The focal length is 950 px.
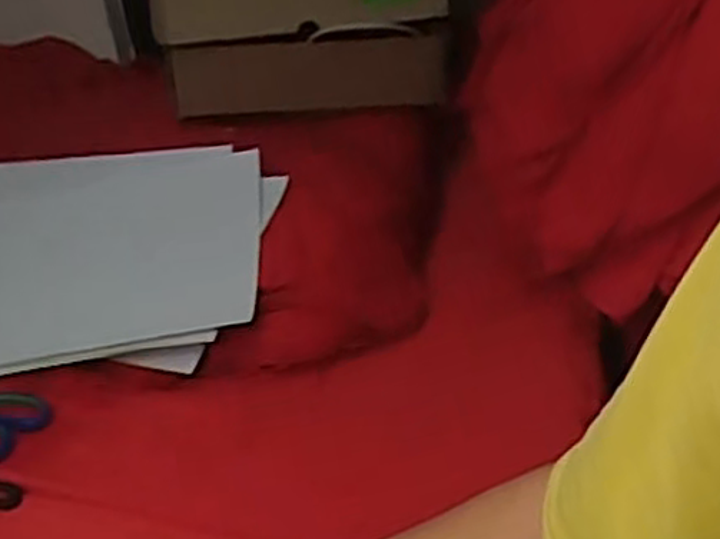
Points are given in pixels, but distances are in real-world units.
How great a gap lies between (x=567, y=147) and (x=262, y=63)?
375 mm

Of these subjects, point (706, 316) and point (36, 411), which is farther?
point (36, 411)

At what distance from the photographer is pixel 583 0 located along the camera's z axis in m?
0.639

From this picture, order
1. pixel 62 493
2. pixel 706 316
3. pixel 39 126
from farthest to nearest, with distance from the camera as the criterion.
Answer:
pixel 39 126
pixel 62 493
pixel 706 316

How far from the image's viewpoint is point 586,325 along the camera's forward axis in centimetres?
71.9

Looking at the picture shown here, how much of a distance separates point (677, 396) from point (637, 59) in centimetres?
40.1

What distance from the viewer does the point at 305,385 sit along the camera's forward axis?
71.8cm

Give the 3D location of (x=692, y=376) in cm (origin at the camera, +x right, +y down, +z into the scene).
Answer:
(10.3, 3.4, 29.5)

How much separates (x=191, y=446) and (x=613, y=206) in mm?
348

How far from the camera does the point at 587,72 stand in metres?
0.653

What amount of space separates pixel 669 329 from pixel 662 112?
0.347 meters

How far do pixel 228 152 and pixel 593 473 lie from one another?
0.574 meters

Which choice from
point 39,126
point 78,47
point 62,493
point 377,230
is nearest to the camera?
point 62,493

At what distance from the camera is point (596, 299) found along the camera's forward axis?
27.77 inches

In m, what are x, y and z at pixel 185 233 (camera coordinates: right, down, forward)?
(-0.156, -0.031, 0.853)

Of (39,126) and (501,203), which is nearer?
(501,203)

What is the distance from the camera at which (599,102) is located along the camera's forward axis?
66.2 centimetres

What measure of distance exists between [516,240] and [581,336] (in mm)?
90

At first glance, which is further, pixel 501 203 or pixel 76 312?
pixel 76 312

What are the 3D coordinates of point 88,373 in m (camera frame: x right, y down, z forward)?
(-0.203, 0.078, 0.704)

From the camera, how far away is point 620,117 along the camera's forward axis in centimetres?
65.0

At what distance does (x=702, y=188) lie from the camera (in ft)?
2.089

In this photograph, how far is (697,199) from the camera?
64.0cm
